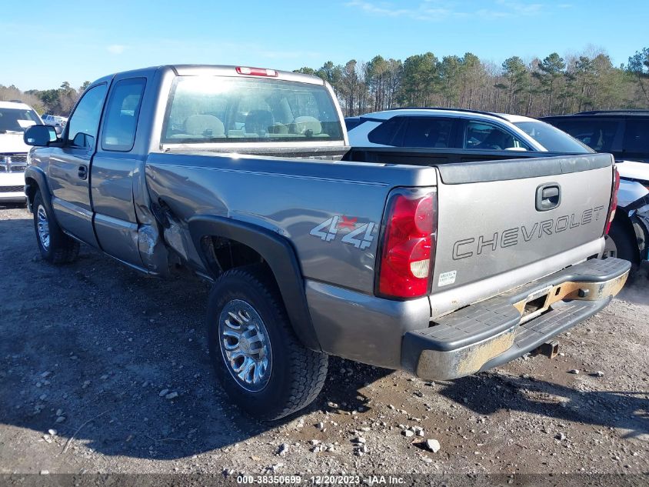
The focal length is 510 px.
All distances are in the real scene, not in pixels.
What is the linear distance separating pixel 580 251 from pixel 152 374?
2948 mm

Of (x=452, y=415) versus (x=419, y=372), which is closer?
(x=419, y=372)

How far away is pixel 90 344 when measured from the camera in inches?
157

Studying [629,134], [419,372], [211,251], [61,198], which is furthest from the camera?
[629,134]

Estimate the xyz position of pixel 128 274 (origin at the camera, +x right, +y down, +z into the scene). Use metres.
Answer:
(-2.16, 0.34, 5.64)

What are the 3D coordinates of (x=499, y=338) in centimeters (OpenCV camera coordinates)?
(81, 44, 237)

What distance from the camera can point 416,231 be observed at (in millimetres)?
2175

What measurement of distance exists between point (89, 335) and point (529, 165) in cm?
350

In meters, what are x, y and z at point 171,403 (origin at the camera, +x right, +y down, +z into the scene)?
(-0.95, 1.00, 3.19)

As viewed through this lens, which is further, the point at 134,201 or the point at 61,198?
the point at 61,198

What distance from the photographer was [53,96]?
73280 millimetres

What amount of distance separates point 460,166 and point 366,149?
2.46m

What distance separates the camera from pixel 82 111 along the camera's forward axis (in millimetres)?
4951

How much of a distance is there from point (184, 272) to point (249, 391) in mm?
1382

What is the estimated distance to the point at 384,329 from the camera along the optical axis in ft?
7.48

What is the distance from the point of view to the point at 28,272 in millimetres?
5737

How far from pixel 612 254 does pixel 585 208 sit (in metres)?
2.50

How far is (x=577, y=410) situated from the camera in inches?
124

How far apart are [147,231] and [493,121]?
4.69 metres

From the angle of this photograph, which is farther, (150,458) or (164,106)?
(164,106)

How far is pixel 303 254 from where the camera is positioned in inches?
98.7

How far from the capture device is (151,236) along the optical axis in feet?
12.4

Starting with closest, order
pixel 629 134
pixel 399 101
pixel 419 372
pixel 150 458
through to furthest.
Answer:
pixel 419 372 < pixel 150 458 < pixel 629 134 < pixel 399 101
